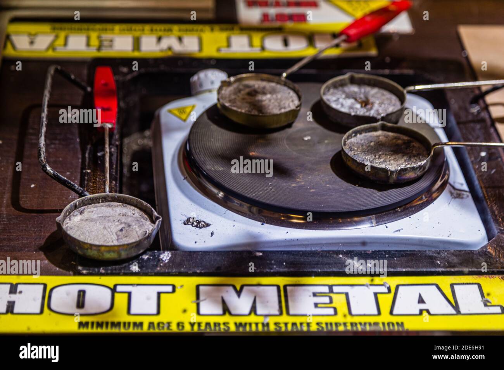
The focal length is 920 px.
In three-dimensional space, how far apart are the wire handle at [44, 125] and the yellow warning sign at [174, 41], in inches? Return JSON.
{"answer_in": 7.7}
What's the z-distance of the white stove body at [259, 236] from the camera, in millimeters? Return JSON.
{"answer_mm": 625}
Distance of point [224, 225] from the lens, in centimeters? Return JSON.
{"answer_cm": 63.5}
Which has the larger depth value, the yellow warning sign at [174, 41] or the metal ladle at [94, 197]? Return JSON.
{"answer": "yellow warning sign"}
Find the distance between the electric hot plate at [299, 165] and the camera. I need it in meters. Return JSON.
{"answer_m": 0.666}
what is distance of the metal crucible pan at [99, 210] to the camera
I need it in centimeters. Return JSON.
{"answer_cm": 61.9}
